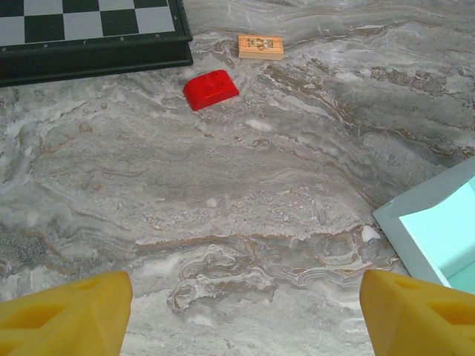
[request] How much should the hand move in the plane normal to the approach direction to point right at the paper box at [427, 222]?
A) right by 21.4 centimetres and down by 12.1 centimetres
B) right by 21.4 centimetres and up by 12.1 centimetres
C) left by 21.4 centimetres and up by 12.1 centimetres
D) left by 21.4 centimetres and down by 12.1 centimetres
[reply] A
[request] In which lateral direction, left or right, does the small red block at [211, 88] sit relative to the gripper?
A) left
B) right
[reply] A
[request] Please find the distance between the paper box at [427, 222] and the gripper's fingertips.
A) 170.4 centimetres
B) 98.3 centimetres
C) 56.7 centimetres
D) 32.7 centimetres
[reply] D
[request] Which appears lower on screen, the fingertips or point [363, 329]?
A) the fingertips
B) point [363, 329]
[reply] B
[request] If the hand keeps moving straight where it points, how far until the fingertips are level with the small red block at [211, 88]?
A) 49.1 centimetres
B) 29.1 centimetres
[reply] B
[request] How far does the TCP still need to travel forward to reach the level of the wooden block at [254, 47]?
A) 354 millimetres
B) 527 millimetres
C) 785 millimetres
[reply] A
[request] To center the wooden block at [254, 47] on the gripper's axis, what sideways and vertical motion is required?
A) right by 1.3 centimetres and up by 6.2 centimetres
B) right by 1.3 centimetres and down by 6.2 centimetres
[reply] A
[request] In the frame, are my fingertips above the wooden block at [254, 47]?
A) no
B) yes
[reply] A
